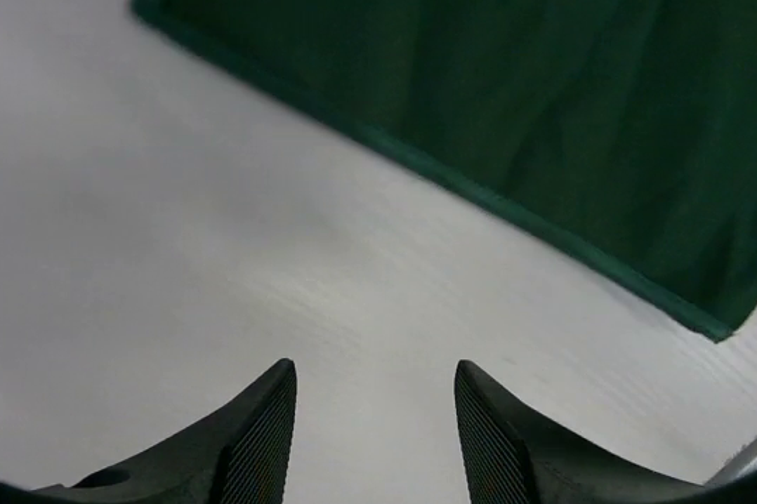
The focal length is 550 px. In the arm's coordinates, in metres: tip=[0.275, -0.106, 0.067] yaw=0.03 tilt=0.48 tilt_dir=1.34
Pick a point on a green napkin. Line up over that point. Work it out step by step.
Green napkin: pixel (635, 113)
Where the gripper would land: (354, 293)
Gap right in the image: about 0.098 m
Gap up in the image: about 0.063 m
Image right, in the arm's axes = (cos(yaw), sin(yaw)) = (cos(0.03), sin(0.03)) = (1.000, 0.030)
Image up, in the arm's axes = (-sin(yaw), cos(yaw)) = (-0.030, 1.000)
Move = gap right * image right + gap up * image up = 0.098 * (1.000, 0.030) + 0.063 * (-0.030, 1.000) = (0.096, 0.066) m
Goal = tip + move = (0.275, -0.106) + (0.096, 0.066) = (0.371, -0.040) m
Length of the move = sqrt(0.096^2 + 0.066^2) = 0.116 m
Lined up to begin with (within 0.02 m)? 0.116 >= 0.02, so no
